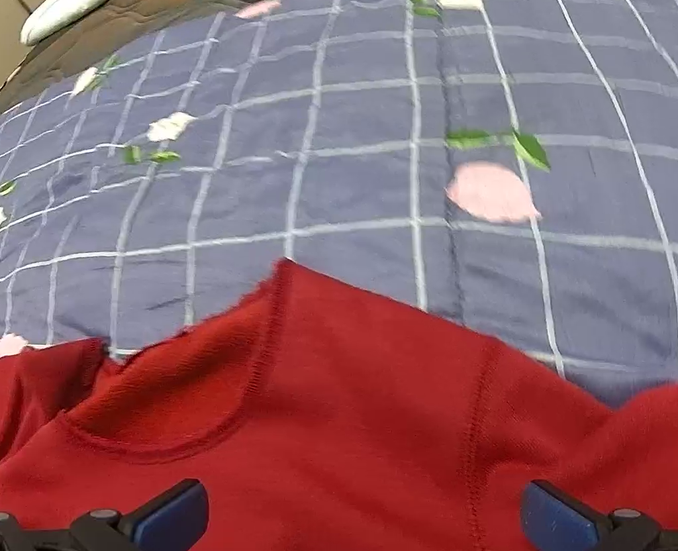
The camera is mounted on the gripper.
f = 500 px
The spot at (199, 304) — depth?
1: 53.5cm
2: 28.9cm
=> 2
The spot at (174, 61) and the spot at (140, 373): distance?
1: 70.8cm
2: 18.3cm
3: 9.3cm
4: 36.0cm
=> 4
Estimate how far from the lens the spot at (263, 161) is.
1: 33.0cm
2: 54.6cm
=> 1
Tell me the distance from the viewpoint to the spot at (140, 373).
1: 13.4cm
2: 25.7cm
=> 2
